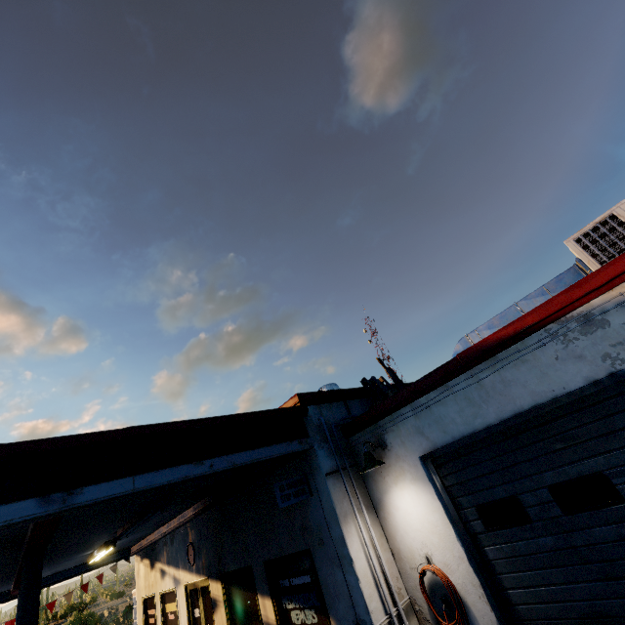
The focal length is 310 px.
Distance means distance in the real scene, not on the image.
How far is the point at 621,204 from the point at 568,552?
4633 mm

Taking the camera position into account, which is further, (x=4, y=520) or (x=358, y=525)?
(x=358, y=525)

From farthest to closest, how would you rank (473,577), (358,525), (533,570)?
(358,525), (473,577), (533,570)

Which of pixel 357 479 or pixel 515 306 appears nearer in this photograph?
pixel 515 306

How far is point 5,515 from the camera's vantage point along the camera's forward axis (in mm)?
3164

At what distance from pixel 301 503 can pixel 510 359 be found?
4510mm

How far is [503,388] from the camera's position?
14.4 feet

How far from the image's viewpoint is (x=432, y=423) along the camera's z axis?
16.8 feet

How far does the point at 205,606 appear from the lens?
8578 mm

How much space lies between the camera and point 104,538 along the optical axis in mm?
8422

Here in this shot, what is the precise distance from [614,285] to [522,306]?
1.79 meters

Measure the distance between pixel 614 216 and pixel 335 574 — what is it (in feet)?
22.8

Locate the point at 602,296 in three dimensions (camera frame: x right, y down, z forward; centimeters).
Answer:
(345, -19, 372)

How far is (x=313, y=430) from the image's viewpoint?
607cm

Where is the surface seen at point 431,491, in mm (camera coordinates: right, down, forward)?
(1910, 2885, 5031)

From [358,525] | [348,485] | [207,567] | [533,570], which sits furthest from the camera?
[207,567]

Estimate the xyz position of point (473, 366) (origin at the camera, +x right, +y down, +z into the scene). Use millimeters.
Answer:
(2406, 812, 4680)

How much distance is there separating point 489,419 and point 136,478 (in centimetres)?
485

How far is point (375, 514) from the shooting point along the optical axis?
226 inches

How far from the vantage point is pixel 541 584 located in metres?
4.02

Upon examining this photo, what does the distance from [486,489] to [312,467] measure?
113 inches

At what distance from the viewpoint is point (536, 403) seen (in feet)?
13.5

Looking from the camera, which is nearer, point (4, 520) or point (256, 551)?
point (4, 520)
